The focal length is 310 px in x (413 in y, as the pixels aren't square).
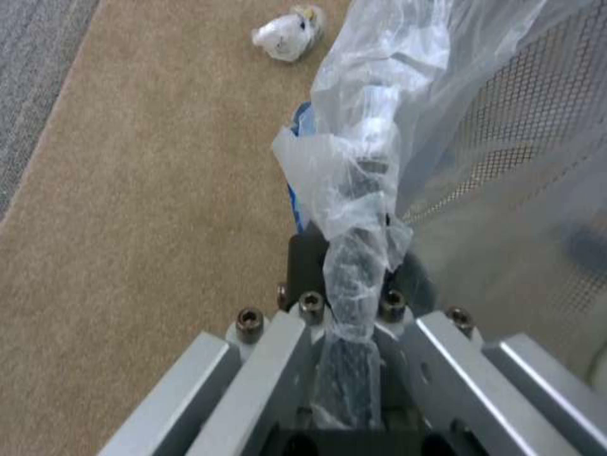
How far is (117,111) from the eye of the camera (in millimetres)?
491

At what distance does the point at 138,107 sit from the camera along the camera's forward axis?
1.639 ft

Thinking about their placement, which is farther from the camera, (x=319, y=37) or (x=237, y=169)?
(x=319, y=37)

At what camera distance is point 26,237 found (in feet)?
1.315

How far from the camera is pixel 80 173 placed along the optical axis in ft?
1.456

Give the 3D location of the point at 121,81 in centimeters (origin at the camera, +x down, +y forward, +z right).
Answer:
(-18.7, 51.4, -30.6)

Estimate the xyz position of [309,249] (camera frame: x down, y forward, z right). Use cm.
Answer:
(0.6, 12.1, 0.2)

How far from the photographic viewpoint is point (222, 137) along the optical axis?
19.80 inches

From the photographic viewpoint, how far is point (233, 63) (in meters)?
0.565

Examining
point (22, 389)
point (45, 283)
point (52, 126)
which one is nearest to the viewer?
point (22, 389)

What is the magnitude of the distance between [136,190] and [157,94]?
0.145 meters

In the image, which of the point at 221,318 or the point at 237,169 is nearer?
the point at 221,318

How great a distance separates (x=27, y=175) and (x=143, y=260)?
19.6 centimetres

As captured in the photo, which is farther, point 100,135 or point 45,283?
point 100,135

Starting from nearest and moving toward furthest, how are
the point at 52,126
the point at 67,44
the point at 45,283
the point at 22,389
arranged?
the point at 22,389
the point at 45,283
the point at 52,126
the point at 67,44

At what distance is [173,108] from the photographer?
20.04 inches

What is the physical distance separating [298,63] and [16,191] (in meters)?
0.465

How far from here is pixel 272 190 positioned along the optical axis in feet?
1.582

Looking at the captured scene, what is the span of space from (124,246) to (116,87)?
0.740 feet

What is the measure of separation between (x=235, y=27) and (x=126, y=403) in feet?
1.693

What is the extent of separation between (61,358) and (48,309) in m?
0.052

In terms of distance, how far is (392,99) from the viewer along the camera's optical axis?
0.124 meters

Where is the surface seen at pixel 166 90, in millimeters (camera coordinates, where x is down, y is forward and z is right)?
(-177, 521, -233)
